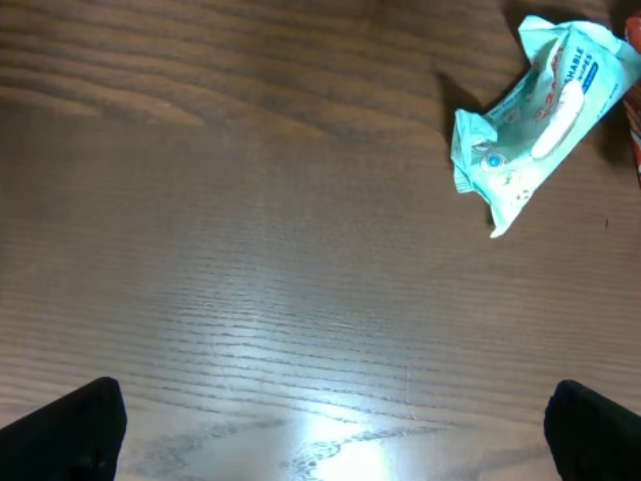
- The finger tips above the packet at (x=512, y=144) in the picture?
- No.
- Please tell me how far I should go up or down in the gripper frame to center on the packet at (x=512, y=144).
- From the hand camera's perspective, the packet at (x=512, y=144) is offset from the gripper centerline by 1.7 centimetres up.
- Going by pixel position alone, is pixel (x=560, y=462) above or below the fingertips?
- In the image, pixel (x=560, y=462) is below the fingertips.
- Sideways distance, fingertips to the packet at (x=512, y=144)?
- In the left-right direction, the packet at (x=512, y=144) is displaced from the claw by 9.8 centimetres right.
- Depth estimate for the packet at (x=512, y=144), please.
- Judging by eye, the packet at (x=512, y=144) is 23.9 centimetres from the camera.
